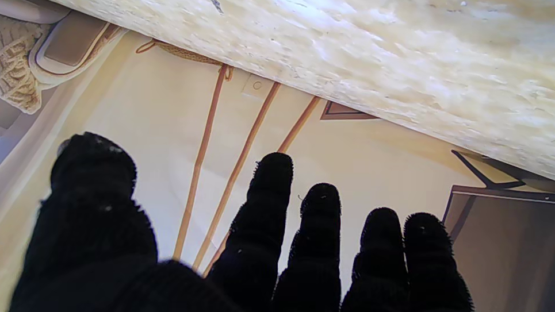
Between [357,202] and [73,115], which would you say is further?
[73,115]

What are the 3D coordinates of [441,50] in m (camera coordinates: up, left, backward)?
(0.070, -0.109, -0.199)

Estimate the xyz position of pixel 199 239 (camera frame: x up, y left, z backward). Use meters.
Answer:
(-0.130, 0.121, -0.503)

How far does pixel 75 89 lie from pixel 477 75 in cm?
62.7

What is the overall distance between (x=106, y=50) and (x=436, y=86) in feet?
1.895

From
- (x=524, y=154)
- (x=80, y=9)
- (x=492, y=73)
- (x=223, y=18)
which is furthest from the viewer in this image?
(x=80, y=9)

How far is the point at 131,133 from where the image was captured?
0.555 m

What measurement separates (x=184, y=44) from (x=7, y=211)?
0.394 m

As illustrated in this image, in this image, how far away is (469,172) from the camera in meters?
0.445

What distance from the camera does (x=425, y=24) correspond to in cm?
17.7

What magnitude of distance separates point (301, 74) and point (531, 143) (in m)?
0.265

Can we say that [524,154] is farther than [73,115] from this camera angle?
No

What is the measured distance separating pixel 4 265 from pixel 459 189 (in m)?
0.699

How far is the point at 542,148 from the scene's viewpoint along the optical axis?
0.303m

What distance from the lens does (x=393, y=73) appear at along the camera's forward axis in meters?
0.271

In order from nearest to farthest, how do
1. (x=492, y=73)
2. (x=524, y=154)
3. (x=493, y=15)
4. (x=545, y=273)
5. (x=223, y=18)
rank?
1. (x=493, y=15)
2. (x=492, y=73)
3. (x=223, y=18)
4. (x=524, y=154)
5. (x=545, y=273)

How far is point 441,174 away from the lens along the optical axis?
449 mm

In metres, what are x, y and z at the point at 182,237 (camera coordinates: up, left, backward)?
(-0.128, 0.149, -0.508)

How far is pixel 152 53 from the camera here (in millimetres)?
580

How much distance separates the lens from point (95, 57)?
589 millimetres

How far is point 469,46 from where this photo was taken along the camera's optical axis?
18.0cm

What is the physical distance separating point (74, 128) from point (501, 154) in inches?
26.28

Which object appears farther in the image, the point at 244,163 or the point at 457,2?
the point at 244,163
